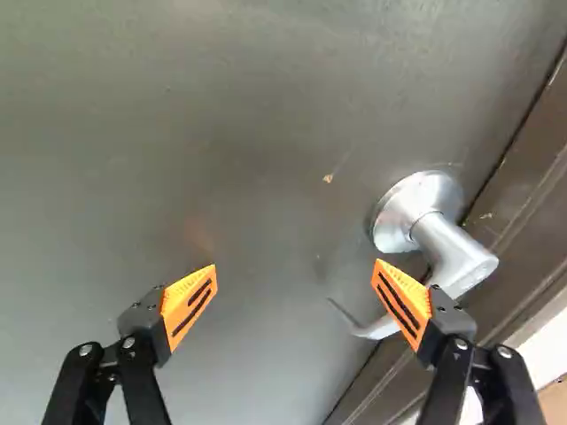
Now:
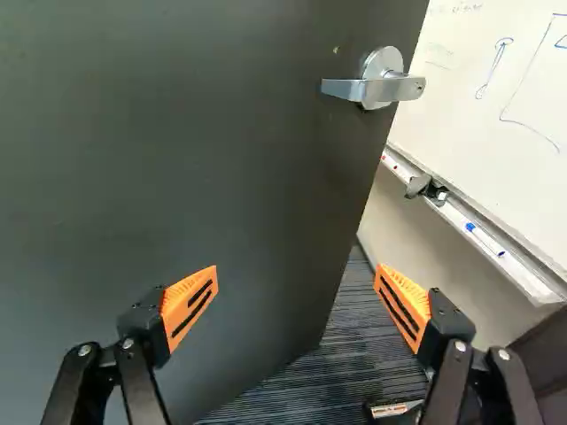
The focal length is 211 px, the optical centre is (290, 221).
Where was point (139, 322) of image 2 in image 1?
on the gripper
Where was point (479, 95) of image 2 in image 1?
hidden
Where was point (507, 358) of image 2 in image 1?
on the gripper
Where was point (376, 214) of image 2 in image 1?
hidden
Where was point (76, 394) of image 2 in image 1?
on the gripper
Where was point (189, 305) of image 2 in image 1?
on the gripper
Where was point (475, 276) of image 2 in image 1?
hidden
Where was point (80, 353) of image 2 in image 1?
on the gripper
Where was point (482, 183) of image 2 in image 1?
hidden
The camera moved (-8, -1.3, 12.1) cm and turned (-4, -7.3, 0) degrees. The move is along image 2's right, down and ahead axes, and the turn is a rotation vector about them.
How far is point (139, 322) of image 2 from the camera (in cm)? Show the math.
In image 1: it moves with the camera, so can't triangulate
Estimated depth ≈ 10.4 cm
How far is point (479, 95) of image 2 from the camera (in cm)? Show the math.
In image 1: hidden, so can't triangulate
Estimated depth ≈ 58.4 cm
